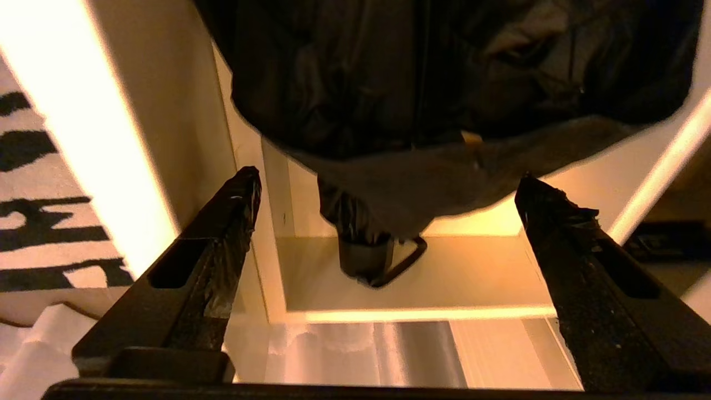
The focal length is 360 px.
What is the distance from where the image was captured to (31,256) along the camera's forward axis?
0.616m

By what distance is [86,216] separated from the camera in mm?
593

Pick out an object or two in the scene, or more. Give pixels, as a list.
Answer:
- drawer floor [471,271]

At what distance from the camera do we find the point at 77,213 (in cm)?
58.5

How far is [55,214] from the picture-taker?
0.580 metres

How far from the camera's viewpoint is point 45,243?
60.5cm

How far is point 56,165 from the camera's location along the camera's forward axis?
53.4 cm

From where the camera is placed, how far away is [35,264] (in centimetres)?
62.4

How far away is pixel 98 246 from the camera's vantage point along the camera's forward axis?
0.620 m
